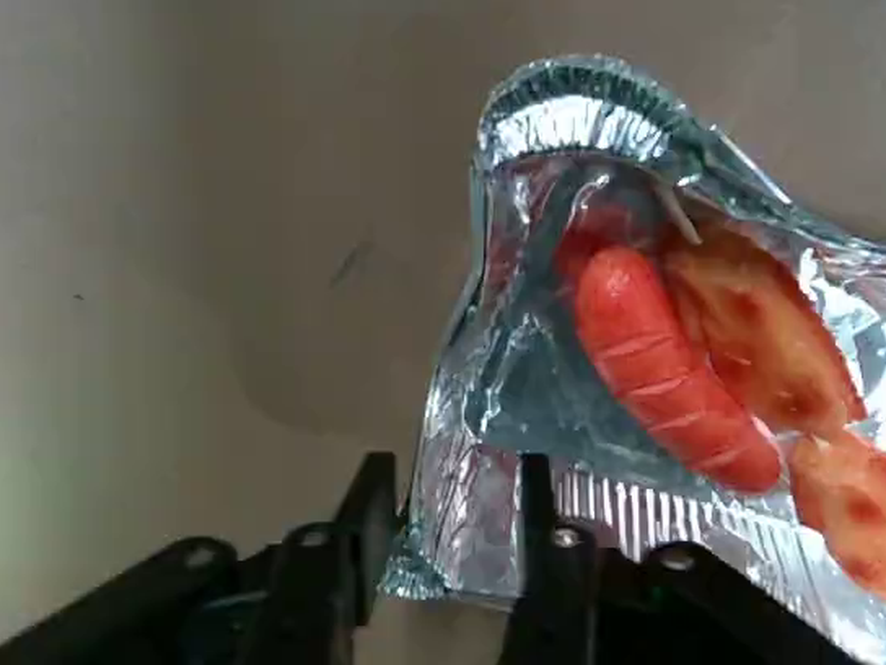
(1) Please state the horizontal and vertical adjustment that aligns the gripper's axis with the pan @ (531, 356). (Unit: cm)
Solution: Right: 1.9 centimeters, up: 2.6 centimeters
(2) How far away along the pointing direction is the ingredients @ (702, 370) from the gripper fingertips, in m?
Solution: 0.029 meters
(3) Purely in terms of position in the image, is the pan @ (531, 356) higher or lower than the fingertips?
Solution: Higher
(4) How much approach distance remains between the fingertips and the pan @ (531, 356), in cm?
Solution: 3.1 centimeters
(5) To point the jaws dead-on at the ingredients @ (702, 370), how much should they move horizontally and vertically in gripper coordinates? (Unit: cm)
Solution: Right: 6.8 centimeters, up: 2.2 centimeters
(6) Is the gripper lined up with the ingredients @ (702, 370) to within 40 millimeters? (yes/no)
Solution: No
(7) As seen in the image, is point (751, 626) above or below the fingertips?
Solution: Below
